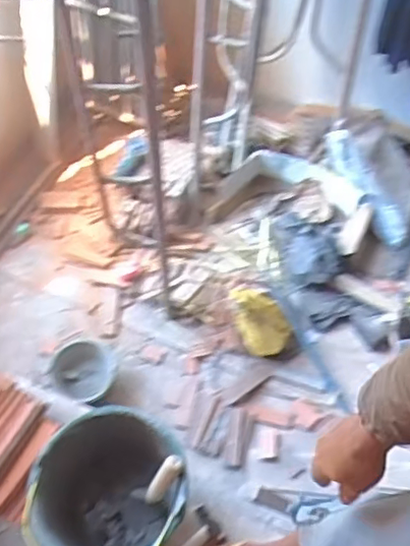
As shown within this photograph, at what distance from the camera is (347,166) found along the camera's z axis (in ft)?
8.486

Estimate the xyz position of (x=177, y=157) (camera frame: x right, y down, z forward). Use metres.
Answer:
(-0.126, -0.519, 2.650)

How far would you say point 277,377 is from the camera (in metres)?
2.452

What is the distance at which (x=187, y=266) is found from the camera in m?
2.616

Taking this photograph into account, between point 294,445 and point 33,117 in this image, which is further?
point 33,117

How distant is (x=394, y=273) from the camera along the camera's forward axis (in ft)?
8.857

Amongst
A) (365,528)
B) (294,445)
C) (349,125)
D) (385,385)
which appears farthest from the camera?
(349,125)

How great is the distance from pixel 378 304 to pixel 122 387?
1109 mm

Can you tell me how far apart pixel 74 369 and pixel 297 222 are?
3.954ft

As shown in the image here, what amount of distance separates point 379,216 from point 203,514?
1843mm

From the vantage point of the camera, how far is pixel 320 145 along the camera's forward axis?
2.809m

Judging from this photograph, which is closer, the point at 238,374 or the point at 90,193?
the point at 238,374

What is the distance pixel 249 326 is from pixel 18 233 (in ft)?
4.013

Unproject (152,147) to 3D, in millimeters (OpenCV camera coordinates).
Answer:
(-188, -439, 2069)

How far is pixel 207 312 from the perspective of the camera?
253.1cm

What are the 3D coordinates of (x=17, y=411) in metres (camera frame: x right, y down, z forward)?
(-0.428, 0.316, 1.300)

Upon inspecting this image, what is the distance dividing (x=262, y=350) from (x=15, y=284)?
119.3 cm

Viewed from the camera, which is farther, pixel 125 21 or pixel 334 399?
pixel 125 21

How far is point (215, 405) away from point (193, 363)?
204 millimetres

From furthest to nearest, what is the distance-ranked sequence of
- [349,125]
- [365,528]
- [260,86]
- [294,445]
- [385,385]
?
[260,86]
[349,125]
[294,445]
[365,528]
[385,385]

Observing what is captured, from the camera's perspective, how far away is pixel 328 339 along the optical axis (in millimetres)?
2531

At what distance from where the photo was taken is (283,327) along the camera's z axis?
8.094ft

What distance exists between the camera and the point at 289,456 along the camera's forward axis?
7.407 feet
